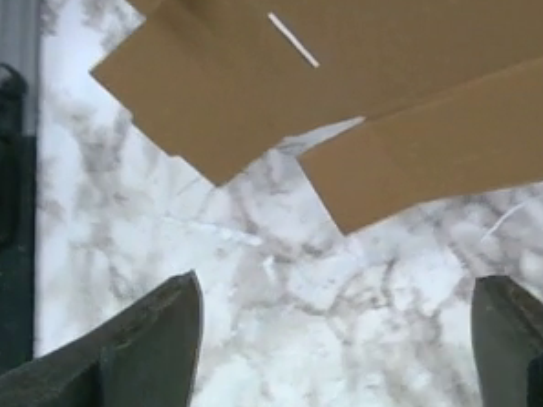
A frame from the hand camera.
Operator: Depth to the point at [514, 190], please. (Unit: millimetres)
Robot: 337 mm
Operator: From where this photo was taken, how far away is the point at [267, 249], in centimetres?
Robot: 41.1 cm
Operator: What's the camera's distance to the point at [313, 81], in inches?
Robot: 11.5 in
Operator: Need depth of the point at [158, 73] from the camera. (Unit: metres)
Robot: 0.333 m
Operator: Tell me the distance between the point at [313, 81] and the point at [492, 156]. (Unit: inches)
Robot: 3.1 in
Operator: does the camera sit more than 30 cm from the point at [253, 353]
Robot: Yep
